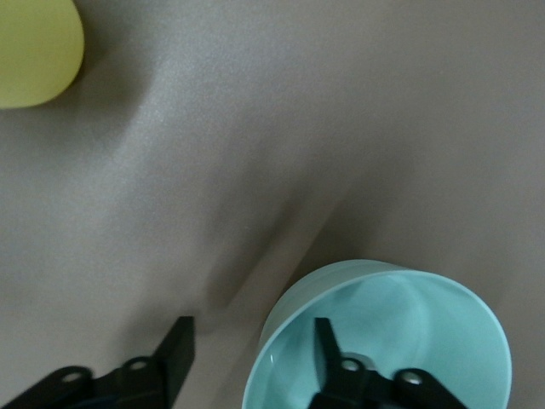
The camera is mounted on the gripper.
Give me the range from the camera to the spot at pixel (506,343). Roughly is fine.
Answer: 5 inches
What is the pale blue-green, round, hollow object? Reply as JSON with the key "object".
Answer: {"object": "cup or bowl"}
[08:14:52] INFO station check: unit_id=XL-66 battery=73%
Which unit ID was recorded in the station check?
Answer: The unit ID recorded was XL-66.
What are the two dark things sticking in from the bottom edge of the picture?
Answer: The gripper's fingers
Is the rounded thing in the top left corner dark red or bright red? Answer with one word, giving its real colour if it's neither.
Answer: Yellow
